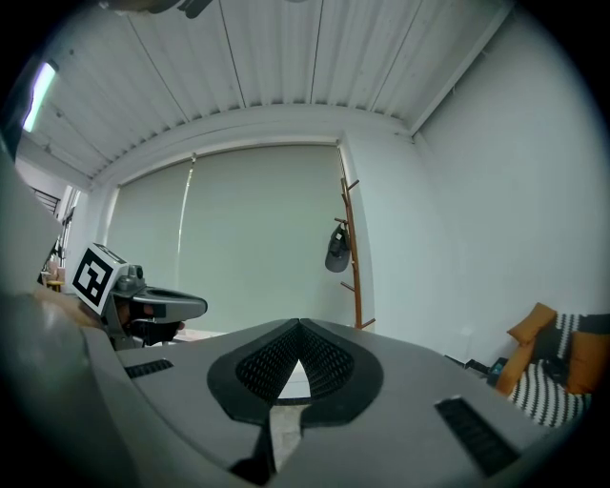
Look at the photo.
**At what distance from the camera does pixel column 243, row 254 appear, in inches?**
47.3

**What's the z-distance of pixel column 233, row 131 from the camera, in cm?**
118.3

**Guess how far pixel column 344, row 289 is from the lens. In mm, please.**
1236

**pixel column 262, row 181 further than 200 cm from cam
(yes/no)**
No.

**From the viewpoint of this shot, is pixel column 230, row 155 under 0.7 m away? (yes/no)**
No.

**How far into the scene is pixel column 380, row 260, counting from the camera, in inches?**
41.0

